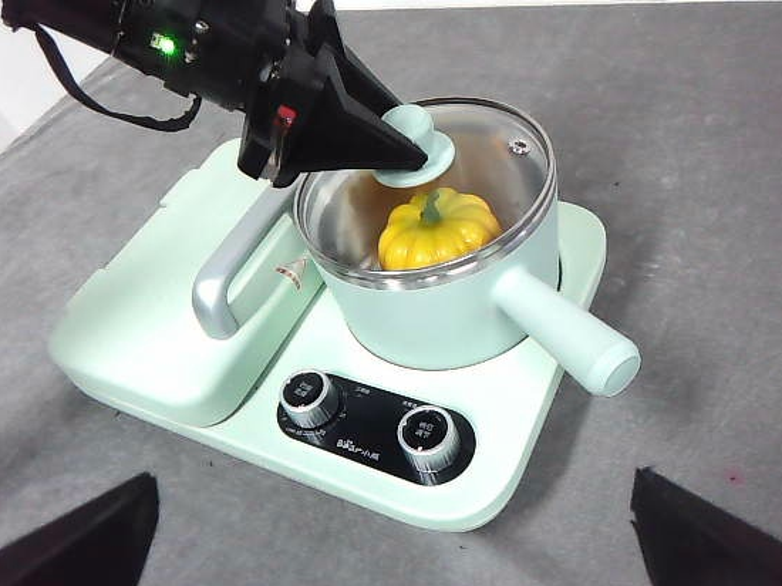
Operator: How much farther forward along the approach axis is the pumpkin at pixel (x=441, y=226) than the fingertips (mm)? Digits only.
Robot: 286
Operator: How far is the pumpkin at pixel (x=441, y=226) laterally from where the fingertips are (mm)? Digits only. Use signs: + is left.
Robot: -29
